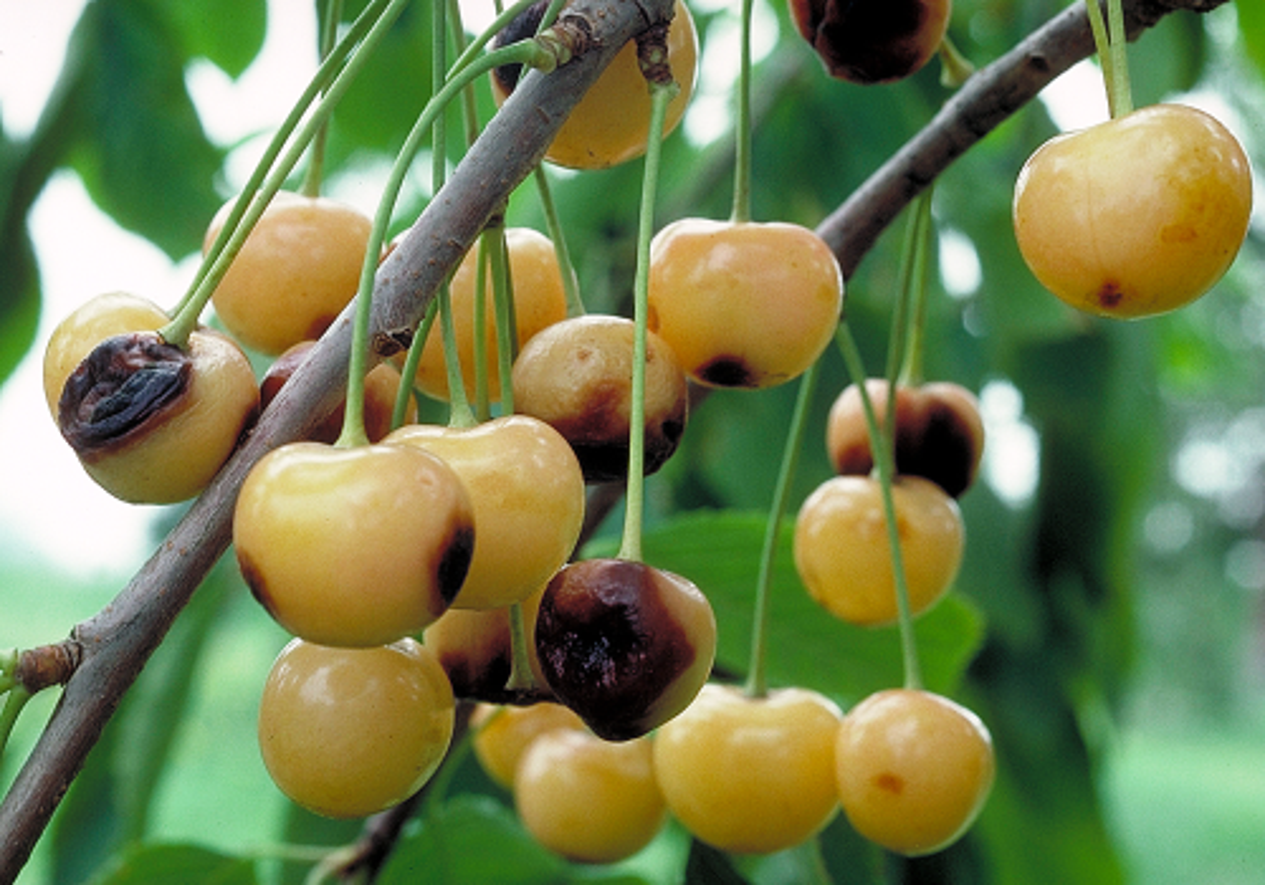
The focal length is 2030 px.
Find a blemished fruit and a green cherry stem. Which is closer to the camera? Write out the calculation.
Blemished fruit: at (352, 539), depth ≈ 17.2 cm
Green cherry stem: at (643, 324), depth ≈ 19.7 cm
Comparison: 17.2 < 19.7
Answer: blemished fruit
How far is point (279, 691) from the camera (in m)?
0.200
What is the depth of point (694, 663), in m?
0.192
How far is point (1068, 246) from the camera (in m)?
0.197
